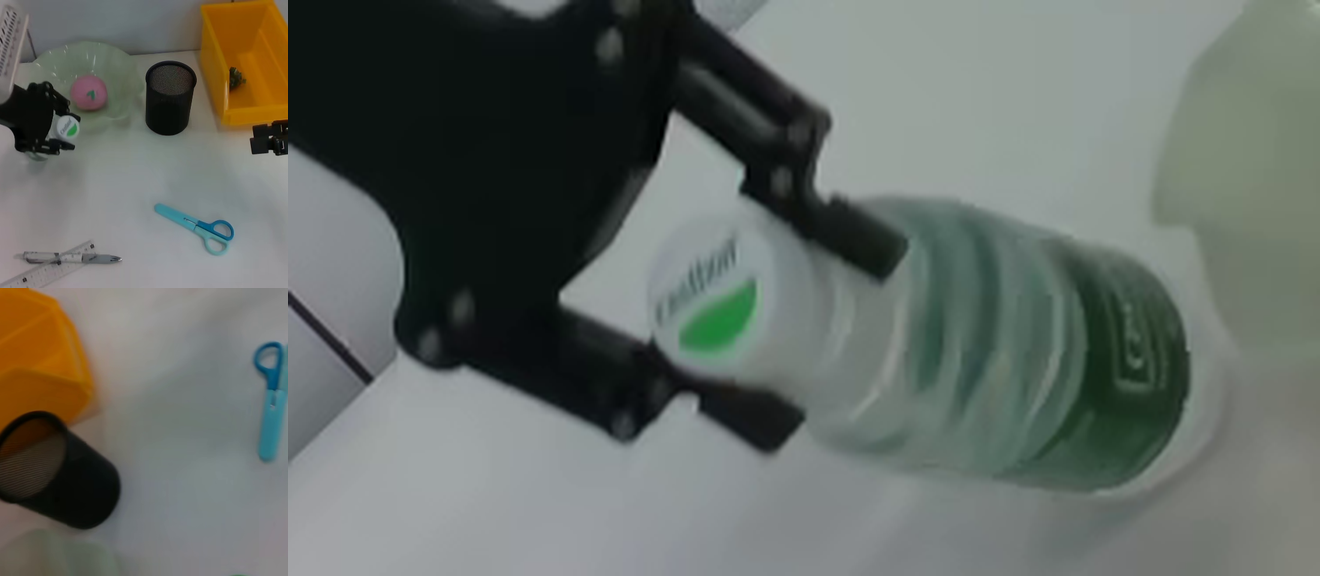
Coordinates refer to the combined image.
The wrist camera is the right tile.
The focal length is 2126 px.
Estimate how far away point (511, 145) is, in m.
0.402
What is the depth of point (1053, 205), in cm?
66.9
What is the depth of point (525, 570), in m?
0.699
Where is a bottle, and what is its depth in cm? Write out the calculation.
Pixel: (997, 352)
Edges: (909, 467), (947, 202)
Size in the image = sqrt((947 - 909)^2 + (467 - 202)^2) = 268 px
True size: about 5.7 cm
Distance from the camera = focal length * true size / size in the image = 2126 * 5.7 / 268 = 45.2 cm
